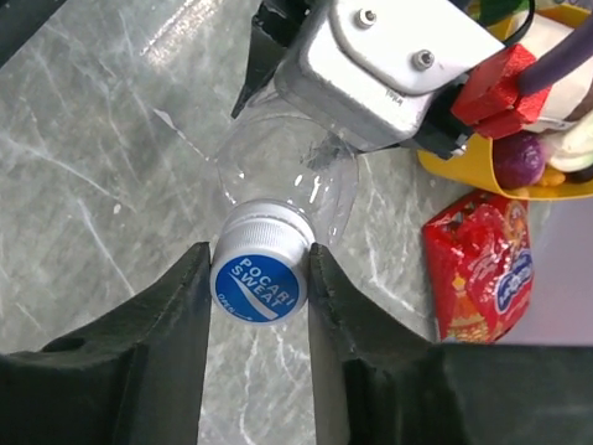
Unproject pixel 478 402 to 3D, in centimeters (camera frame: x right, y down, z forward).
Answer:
(1.2, 1.2, 3.2)

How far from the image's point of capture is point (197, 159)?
0.44 m

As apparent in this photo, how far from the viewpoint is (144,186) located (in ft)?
1.36

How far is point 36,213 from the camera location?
37.0 cm

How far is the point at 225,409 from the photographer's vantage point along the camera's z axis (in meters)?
0.52

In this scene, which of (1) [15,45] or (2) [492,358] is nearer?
(2) [492,358]

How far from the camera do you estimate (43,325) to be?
1.287ft

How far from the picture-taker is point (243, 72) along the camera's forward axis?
447mm

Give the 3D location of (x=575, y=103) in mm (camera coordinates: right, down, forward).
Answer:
(279, -119, 489)

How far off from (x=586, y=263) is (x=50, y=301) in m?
0.73

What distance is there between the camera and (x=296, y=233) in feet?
0.47

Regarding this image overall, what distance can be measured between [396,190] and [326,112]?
0.46 metres

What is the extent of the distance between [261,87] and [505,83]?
0.494 ft

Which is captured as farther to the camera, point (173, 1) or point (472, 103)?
point (173, 1)

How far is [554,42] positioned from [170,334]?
512 millimetres

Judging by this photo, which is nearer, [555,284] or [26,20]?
[26,20]

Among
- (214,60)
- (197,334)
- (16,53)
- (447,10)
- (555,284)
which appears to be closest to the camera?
(197,334)

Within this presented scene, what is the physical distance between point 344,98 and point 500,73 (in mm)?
40

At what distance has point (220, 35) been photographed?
1.393 feet

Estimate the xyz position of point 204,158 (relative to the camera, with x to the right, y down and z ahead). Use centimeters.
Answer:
(-8.4, -5.9, 44.3)

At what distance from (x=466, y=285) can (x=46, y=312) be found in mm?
483

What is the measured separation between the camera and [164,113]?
41.1 centimetres

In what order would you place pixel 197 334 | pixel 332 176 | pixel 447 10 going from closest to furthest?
pixel 197 334, pixel 447 10, pixel 332 176
